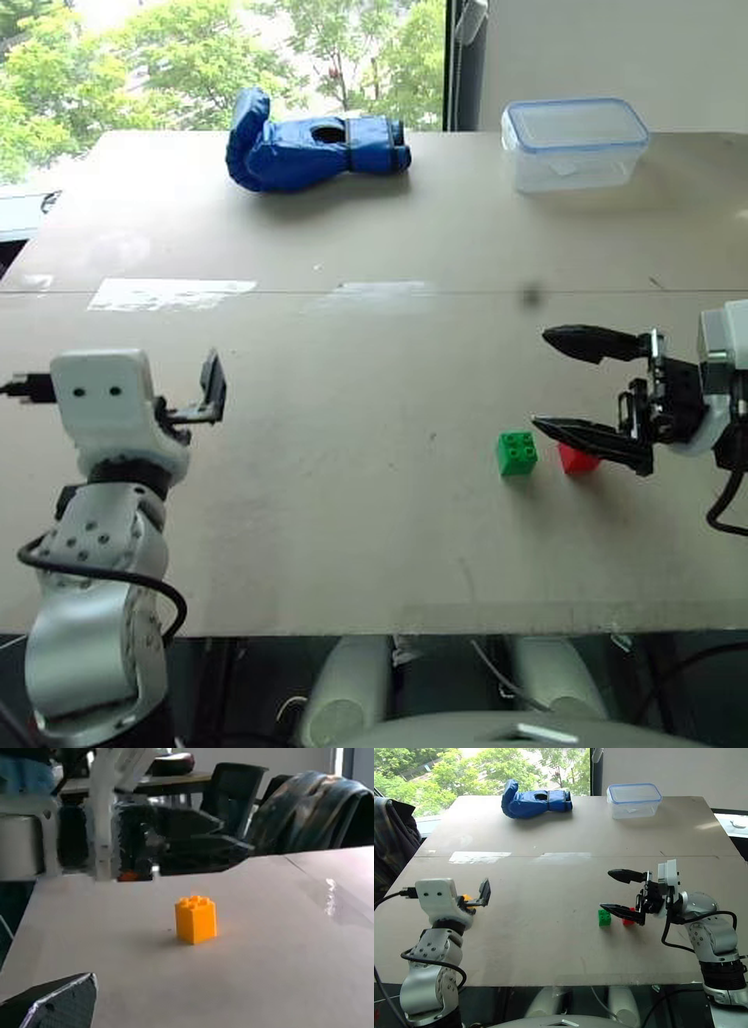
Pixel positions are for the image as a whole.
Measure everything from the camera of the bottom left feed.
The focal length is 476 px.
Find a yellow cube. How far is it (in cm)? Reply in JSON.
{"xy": [194, 917], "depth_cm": 47.8}
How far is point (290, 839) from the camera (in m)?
0.990
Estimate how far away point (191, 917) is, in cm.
47.7
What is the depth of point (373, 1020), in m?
0.357
